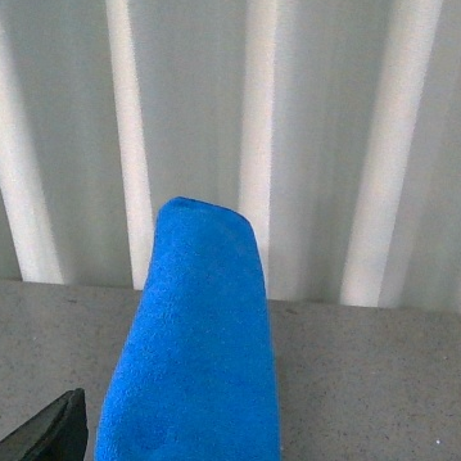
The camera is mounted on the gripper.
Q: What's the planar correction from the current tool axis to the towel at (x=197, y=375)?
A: Left 3.8 centimeters, down 12.5 centimeters
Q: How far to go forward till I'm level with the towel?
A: 17.3 centimeters
